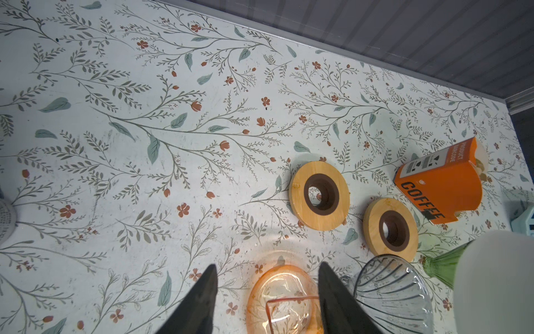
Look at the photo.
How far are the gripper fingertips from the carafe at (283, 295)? About 0.205 meters.
